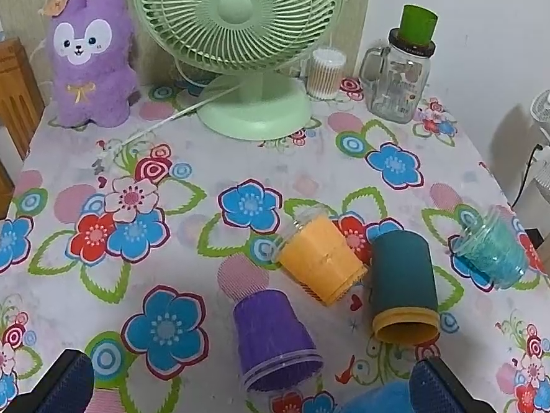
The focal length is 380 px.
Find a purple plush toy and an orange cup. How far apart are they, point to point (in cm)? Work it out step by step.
Purple plush toy: pixel (90, 53), depth ≈ 45.0 cm
Orange cup: pixel (320, 258), depth ≈ 34.9 cm
Difference across the image ≈ 39.9 cm
Depth difference = 45.0 - 34.9 = 10.1 cm
Total distance = sqrt(difference across the image^2 + depth difference^2) = sqrt(39.9^2 + 10.1^2) = 41.2 cm
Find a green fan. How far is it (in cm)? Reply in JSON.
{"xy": [238, 9], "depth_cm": 32.2}
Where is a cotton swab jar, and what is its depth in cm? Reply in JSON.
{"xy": [327, 71], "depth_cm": 54.7}
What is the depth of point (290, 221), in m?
0.442
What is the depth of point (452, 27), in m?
0.561
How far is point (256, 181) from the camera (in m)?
0.476
